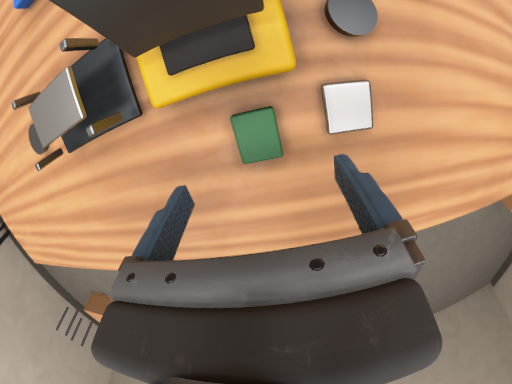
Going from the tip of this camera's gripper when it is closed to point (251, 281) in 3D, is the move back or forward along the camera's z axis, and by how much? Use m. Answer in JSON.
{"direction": "back", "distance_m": 0.094}

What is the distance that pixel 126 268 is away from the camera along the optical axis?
7.5 cm

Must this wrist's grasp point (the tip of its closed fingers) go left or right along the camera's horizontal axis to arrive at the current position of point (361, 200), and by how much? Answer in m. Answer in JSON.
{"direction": "right", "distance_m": 0.050}

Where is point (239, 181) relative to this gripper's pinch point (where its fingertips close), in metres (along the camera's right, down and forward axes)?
(-0.022, -0.005, 0.099)

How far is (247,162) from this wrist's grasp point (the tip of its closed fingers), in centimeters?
7.6

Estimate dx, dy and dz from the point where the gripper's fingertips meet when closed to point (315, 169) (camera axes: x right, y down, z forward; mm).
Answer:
(67, -19, 86)

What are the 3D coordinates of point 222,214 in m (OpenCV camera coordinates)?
(-0.045, 0.030, 0.281)

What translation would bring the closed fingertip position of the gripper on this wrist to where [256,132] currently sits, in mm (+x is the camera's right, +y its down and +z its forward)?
(-2, -52, 53)

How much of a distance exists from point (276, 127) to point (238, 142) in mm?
42

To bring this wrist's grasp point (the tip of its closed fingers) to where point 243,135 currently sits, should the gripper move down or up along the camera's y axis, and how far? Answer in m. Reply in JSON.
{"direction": "up", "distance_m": 0.049}

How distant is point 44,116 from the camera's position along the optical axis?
5.58 inches

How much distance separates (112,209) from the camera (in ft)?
0.947

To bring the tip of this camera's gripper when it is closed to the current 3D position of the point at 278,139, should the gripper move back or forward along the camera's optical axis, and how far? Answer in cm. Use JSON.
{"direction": "forward", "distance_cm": 5.6}

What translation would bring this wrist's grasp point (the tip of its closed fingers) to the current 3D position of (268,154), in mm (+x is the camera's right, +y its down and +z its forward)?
(11, -31, 65)

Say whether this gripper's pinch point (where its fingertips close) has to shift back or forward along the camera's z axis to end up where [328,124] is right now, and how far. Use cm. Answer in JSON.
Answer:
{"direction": "forward", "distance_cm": 4.8}

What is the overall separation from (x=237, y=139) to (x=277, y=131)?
0.136 feet

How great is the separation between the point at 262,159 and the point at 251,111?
5.2 cm

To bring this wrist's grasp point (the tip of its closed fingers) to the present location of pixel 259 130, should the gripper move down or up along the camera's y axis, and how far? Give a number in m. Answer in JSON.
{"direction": "up", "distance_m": 0.054}

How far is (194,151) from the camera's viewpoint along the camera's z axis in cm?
23.4

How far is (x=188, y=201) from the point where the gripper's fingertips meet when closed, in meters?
0.056
